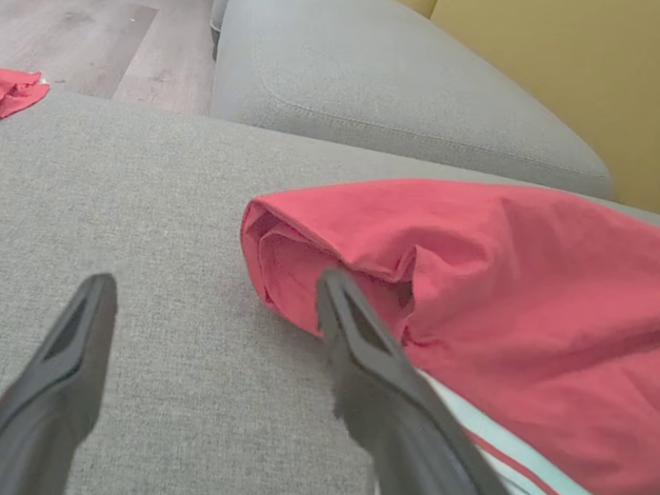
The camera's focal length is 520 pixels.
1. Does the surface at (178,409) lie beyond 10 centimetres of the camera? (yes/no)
Yes.
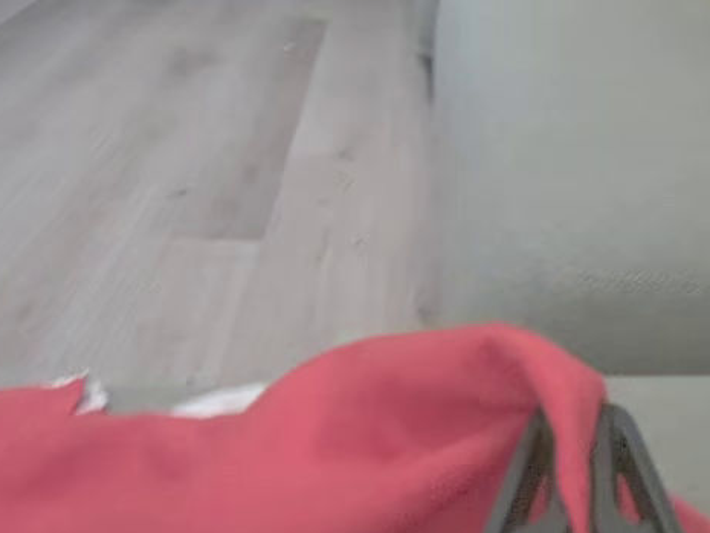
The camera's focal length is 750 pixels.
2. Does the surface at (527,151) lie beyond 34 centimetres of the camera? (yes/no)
Yes.
